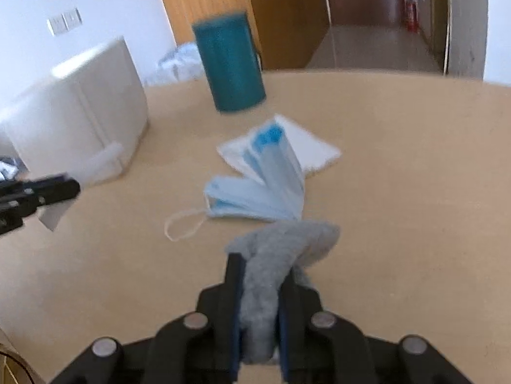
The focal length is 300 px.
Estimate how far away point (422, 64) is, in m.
2.231
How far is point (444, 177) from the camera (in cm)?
26.2
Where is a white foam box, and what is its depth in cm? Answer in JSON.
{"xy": [90, 103], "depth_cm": 32.7}
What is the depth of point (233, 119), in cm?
43.8
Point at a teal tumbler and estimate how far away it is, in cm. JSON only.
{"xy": [226, 45], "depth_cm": 38.9}
